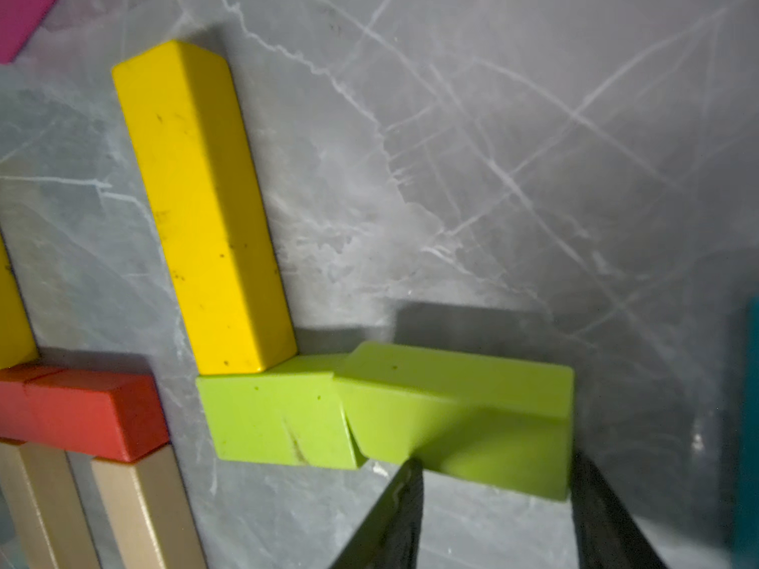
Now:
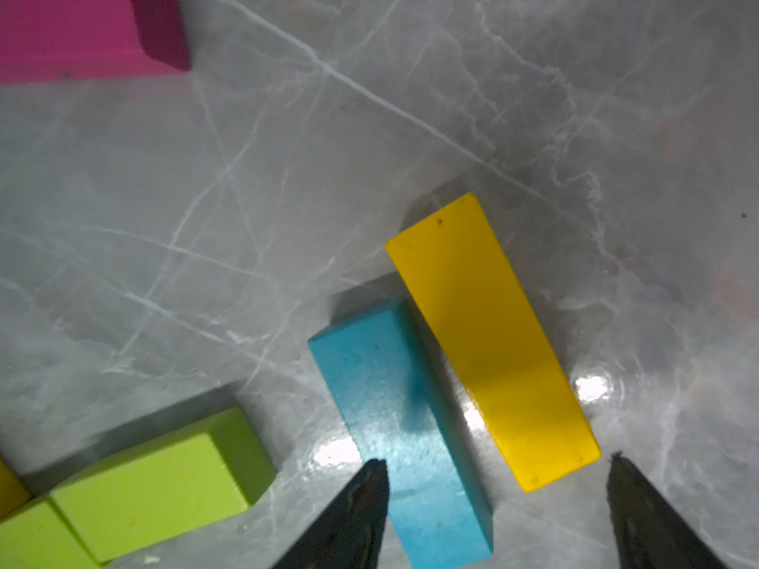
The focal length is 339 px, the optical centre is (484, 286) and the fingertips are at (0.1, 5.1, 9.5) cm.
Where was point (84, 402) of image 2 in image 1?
[386, 275]
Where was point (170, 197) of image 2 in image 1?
[610, 37]
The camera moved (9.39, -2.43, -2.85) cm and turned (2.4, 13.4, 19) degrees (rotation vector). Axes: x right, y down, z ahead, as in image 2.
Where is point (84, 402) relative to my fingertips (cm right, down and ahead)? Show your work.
In image 1: (386, 275)
Lens distortion: small
Corrected for the turn = (386, 275) rotated by (-2.4, -13.4, -19) degrees = (298, 339)
Disparity in x = 298 - 84 = 214 px
Pixels from centre = 298 - 484 = -186 px
Depth = (focal length · move right - pixels from centre · move ahead) / disparity = (339 · 9.39 - (-186) · (-2.85)) / 214 = (3183.21 - 530.1) / 214 = 2653.11 / 214 = 12.4 cm
Right of the camera ≈ -14.7 cm
Down from the camera ≈ 4.0 cm
Offset = (right, down, depth) - fingertips = (-14.7, 4.0, 12.4) - (0.1, 5.1, 9.5) = (-14.8, -1.1, 2.9) cm
Would closing now pinch that exact spot? no
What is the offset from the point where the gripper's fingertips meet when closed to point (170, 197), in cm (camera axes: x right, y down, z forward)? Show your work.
In image 1: (610, 37)
Lens distortion: small
Corrected for the turn = (610, 37) rotated by (-2.4, -13.4, -19) degrees = (446, 52)
Disparity in x = 446 - 170 = 276 px
Pixels from centre = 446 - 484 = -38 px
Depth = (focal length · move right - pixels from centre · move ahead) / disparity = (339 · 9.39 - (-38) · (-2.85)) / 276 = (3183.21 - 108.3) / 276 = 3074.91 / 276 = 11.1 cm
Right of the camera ≈ -10.4 cm
Down from the camera ≈ -2.7 cm
Offset = (right, down, depth) - fingertips = (-10.4, -2.7, 11.1) - (0.1, 5.1, 9.5) = (-10.5, -7.8, 1.6) cm
Would closing now pinch that exact spot? no
